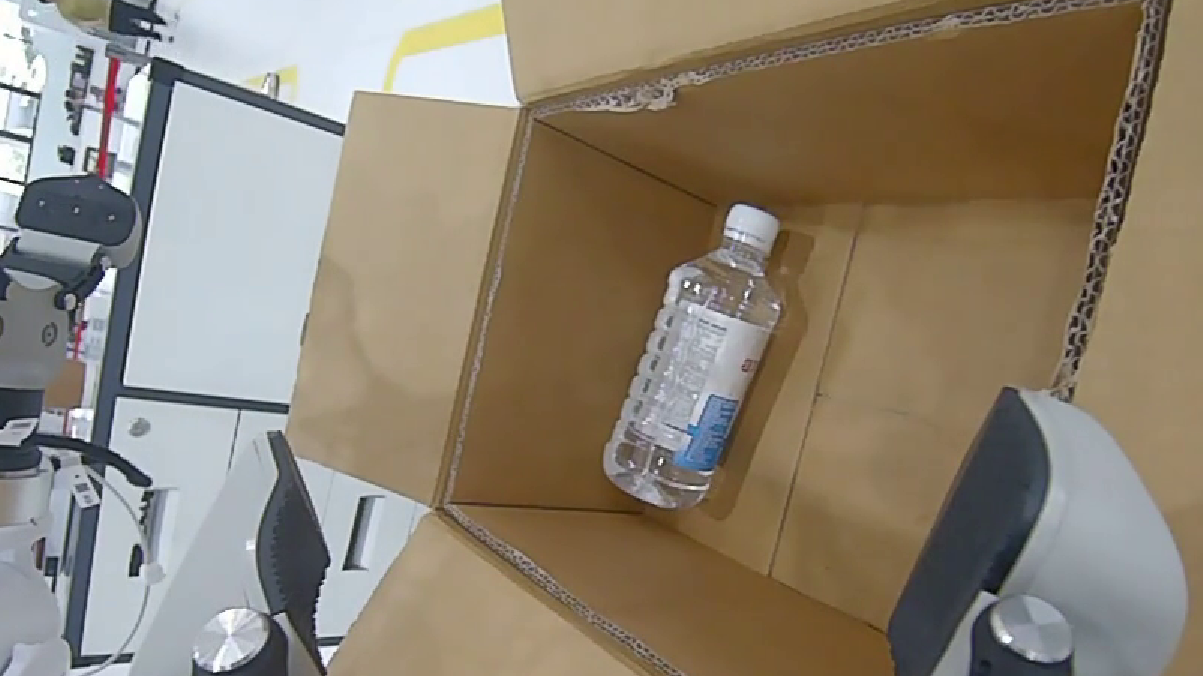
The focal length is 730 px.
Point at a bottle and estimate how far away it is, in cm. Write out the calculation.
Position in the image: (716, 323)
Endpoints: (640, 499), (760, 210)
Apparent span = √((760 − 640)² + (499 − 210)²) = 313 px
Actual span ≈ 18.3 cm
Depth = focal length × actual span ÷ apparent span = 730 × 18.3 ÷ 313 = 42.7 cm
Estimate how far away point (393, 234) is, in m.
0.43
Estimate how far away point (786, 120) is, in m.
0.31
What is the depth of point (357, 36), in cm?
292.8
